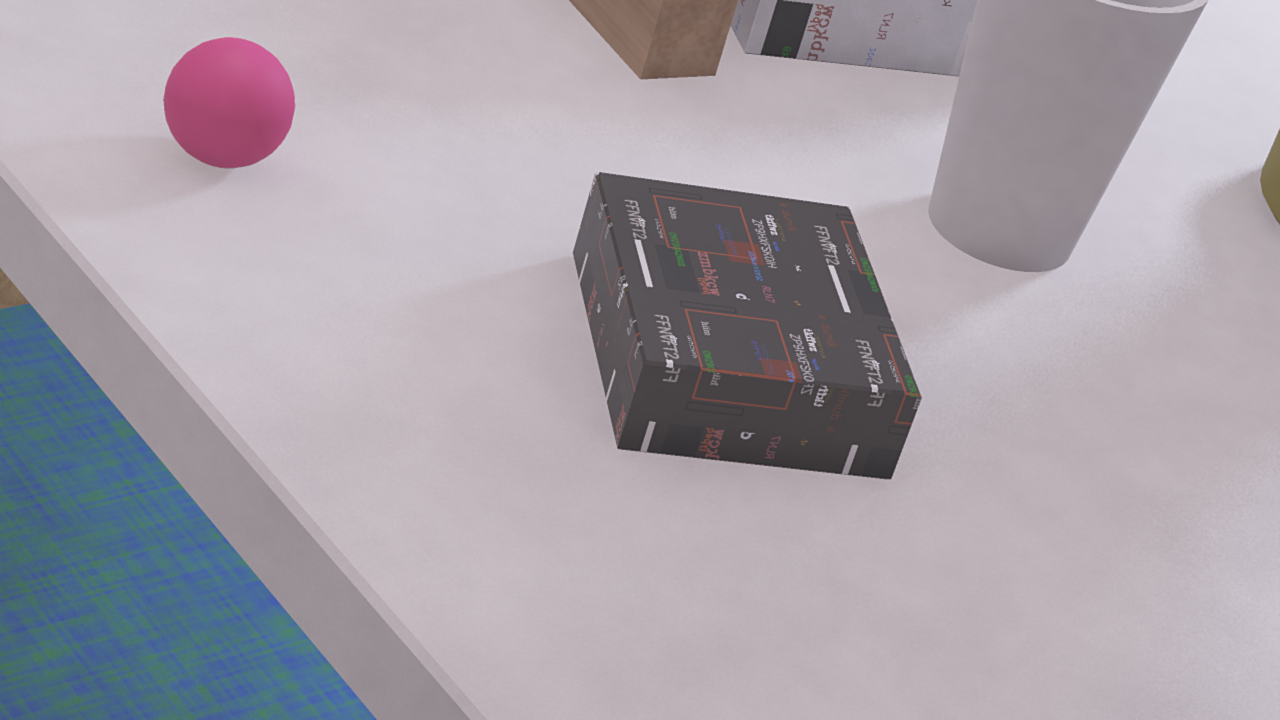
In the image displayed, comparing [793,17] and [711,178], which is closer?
[711,178]

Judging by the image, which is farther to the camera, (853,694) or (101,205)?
(101,205)

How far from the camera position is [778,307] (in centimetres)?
74.1

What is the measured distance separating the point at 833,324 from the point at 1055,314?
11.7 cm

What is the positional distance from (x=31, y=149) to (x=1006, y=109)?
0.281 m

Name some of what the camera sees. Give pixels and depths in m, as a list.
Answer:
- box [741, 329]: 0.728 m

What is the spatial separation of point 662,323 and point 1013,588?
0.113 meters

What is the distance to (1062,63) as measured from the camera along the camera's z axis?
2.631 ft

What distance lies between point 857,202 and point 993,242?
4.5 cm

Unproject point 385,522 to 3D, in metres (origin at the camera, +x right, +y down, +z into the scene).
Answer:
(-0.061, 0.039, 0.672)

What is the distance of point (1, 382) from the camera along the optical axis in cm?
173.0

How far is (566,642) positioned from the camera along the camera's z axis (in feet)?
2.138

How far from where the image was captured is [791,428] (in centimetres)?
72.4

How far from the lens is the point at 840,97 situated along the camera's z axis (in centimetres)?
91.4

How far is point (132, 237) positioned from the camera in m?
0.745

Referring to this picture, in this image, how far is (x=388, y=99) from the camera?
2.753 ft

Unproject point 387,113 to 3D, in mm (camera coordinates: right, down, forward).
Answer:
(-75, -74, 832)

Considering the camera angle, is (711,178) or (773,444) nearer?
(773,444)
